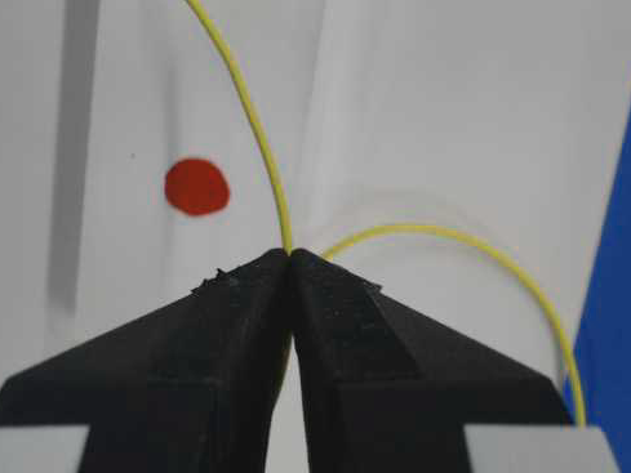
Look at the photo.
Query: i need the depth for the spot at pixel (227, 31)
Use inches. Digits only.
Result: 7.9
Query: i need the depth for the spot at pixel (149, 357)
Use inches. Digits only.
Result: 3.3
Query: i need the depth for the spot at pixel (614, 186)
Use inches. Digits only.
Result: 9.5
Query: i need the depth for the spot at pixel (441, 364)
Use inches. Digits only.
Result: 3.3
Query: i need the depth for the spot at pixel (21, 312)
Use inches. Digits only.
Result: 9.5
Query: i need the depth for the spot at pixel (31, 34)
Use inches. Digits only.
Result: 8.7
